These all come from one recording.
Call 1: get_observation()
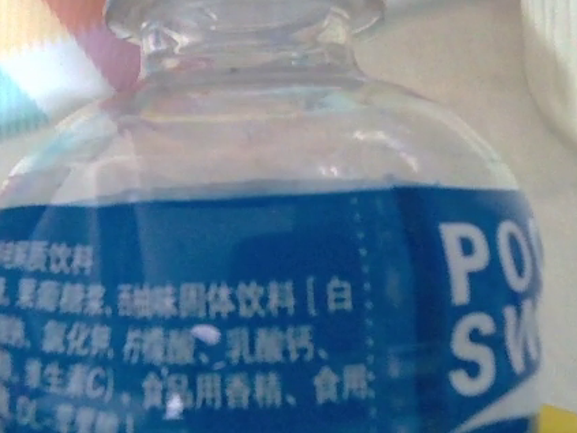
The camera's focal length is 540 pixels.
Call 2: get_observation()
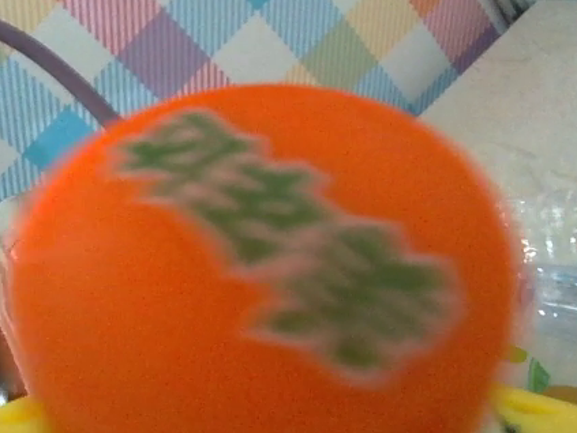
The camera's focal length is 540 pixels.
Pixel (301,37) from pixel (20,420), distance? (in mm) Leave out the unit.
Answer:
711
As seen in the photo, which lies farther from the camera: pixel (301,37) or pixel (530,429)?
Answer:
pixel (301,37)
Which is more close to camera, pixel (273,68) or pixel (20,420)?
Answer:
pixel (20,420)
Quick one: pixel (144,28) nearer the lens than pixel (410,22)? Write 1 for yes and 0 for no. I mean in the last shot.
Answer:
1
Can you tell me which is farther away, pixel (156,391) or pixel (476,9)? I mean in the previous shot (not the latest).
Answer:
pixel (476,9)
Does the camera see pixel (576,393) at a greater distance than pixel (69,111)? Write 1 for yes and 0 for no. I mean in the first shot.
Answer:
0
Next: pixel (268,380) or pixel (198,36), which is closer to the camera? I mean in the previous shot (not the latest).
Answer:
pixel (268,380)
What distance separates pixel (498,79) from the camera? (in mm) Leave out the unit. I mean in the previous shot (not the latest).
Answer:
377
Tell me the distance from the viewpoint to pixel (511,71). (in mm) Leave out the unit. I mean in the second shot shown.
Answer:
677
